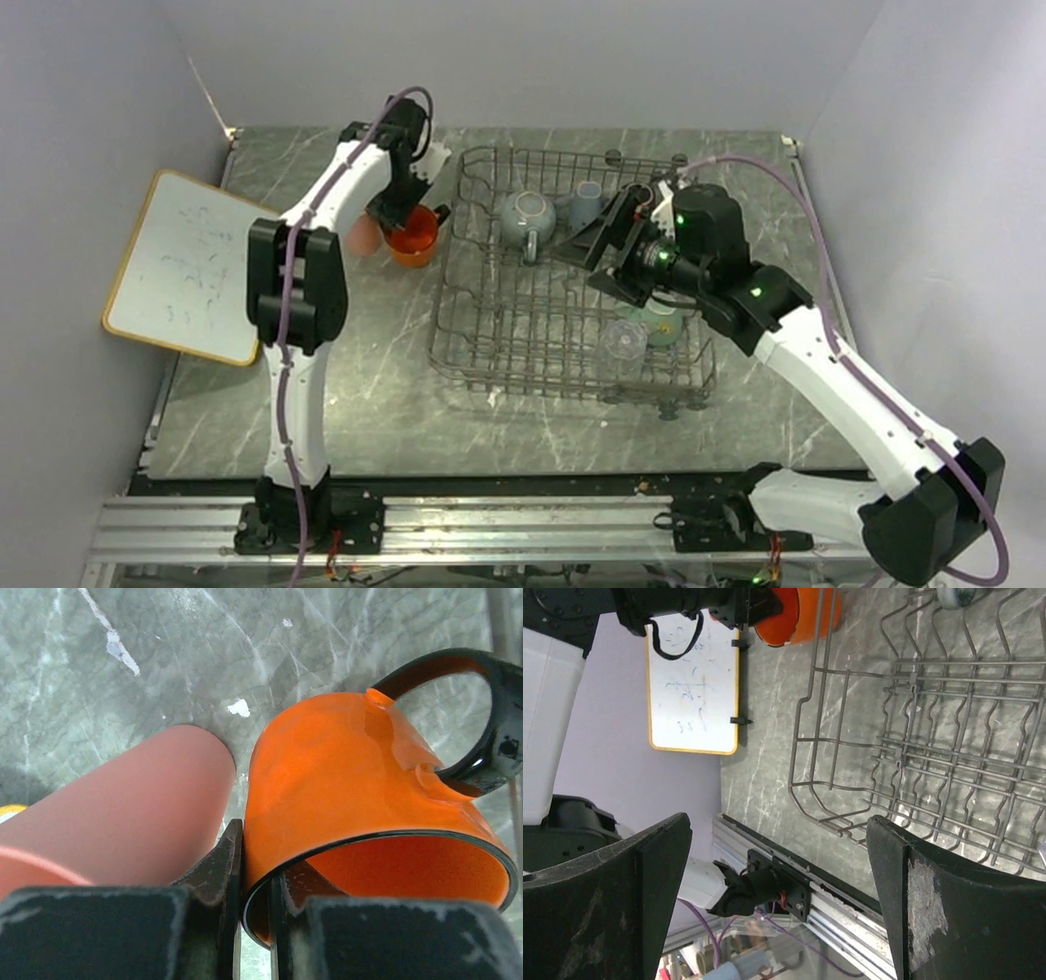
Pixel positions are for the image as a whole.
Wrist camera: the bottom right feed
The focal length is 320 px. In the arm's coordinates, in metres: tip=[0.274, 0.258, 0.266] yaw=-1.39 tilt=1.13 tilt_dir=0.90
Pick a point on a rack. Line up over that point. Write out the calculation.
Rack: at (915, 752)
Spot straight below the gripper: (1007, 779)
Error right in the image ~ -0.097 m
Error up in the image ~ 0.022 m
Image right, in the arm's axes = (cos(yaw), sin(yaw)) = (cos(-1.39), sin(-1.39)) = (0.180, -0.984)
Image up, in the arm's axes = (-sin(yaw), cos(yaw)) = (0.984, 0.180)
Move = error right * image right + error up * image up = -0.097 * (0.180, -0.984) + 0.022 * (0.984, 0.180) = (0.004, 0.099) m
Target = tip + move = (0.274, 0.258) + (0.004, 0.099) = (0.278, 0.357) m
Distance to move = sqrt(0.004**2 + 0.099**2) = 0.099 m
Already lined up (within 0.02 m)? 0.099 >= 0.02, so no
